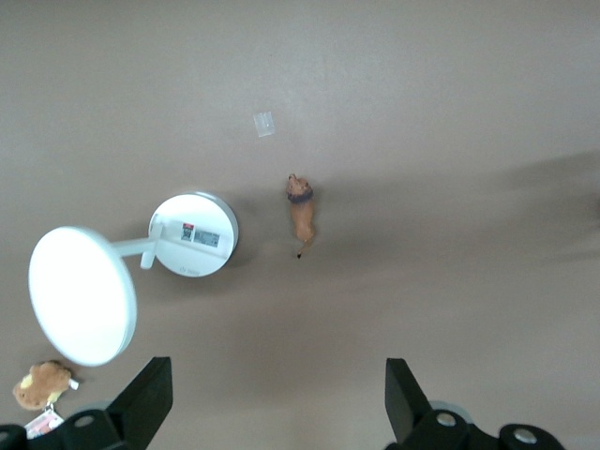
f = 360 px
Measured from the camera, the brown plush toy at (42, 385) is 56 cm away.
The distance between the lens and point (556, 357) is 58 cm.
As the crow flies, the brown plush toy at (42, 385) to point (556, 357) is 82 cm.
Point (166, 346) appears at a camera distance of 58 cm.
